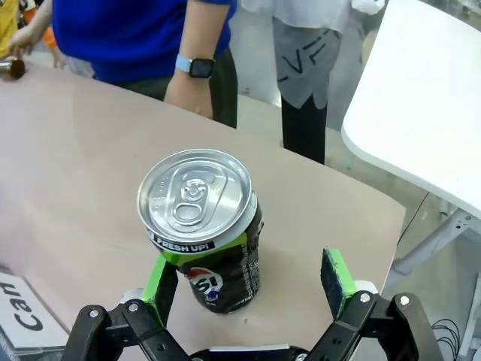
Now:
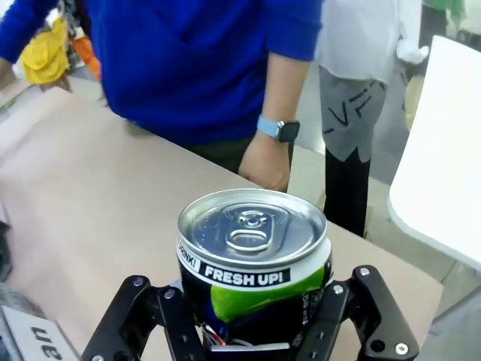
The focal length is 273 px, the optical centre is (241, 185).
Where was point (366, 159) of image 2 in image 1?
[322, 105]
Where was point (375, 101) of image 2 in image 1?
[329, 49]
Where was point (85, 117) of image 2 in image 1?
[40, 78]
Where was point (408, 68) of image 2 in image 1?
[364, 21]
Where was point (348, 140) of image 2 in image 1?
[303, 87]
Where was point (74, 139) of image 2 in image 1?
[30, 100]
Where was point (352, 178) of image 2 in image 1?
[309, 125]
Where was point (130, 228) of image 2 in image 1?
[89, 172]
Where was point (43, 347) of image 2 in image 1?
[11, 300]
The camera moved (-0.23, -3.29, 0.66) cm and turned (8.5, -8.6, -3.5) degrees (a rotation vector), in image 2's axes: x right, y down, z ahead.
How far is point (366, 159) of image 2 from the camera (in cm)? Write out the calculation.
In image 1: (322, 105)
Lens distortion: too large to triangulate
Estimated depth ≈ 86.5 cm
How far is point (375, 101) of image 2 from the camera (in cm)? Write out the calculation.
In image 1: (329, 49)
Lens distortion: too large to triangulate
Estimated depth ≈ 69.4 cm
